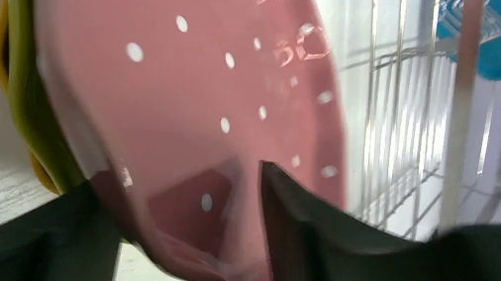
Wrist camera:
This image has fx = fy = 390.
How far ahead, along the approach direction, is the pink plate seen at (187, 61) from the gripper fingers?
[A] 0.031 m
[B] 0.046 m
A

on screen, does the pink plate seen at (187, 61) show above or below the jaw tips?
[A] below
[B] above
B

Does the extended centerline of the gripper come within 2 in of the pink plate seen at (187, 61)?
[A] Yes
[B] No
A

